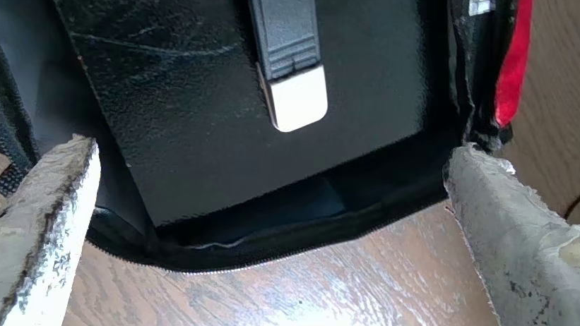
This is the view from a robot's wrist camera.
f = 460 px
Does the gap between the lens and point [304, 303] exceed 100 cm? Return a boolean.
False
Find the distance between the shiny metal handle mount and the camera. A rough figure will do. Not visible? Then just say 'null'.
That's 20 cm.
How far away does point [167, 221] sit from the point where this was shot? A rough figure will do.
Its depth is about 21 cm.
